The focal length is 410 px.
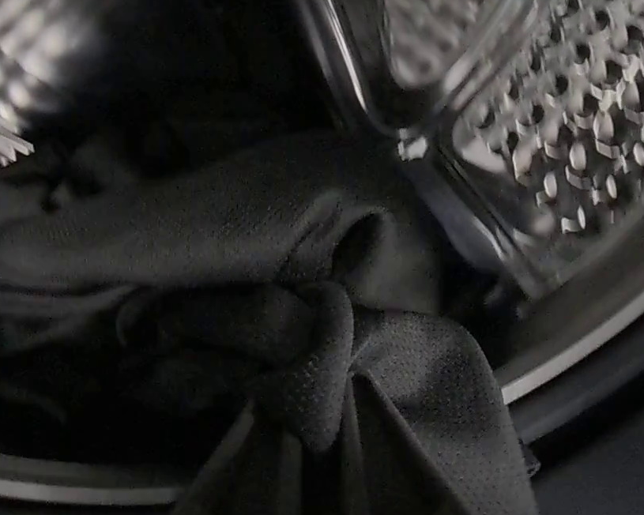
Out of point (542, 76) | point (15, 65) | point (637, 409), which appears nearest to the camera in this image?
point (637, 409)

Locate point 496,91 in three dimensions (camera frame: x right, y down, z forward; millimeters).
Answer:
(140, -125, 289)

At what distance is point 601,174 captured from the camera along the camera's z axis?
0.742ft

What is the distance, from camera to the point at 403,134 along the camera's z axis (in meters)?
0.327

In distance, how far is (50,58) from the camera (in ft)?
0.669

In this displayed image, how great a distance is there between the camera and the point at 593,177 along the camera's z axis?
0.231 m

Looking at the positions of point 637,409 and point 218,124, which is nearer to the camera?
point 637,409

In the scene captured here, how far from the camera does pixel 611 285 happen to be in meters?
0.134

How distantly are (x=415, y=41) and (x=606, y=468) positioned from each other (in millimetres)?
277

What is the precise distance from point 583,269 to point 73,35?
0.294 metres

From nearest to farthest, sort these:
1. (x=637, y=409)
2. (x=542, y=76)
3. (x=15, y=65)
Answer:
(x=637, y=409)
(x=15, y=65)
(x=542, y=76)

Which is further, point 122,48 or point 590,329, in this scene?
point 122,48

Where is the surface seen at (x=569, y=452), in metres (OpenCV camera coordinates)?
(0.077, 0.066, 0.119)

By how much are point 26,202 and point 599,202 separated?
350 millimetres

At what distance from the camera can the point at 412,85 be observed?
0.985 ft

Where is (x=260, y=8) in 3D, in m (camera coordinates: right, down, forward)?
(-0.037, -0.145, 0.210)

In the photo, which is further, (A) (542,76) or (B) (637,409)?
(A) (542,76)

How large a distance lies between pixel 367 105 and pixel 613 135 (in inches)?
6.89

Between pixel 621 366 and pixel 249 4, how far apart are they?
9.79 inches

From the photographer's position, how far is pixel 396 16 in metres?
0.245

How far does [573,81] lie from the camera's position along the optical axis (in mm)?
237

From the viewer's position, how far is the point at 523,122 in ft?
0.888

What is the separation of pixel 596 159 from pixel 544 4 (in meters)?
0.131
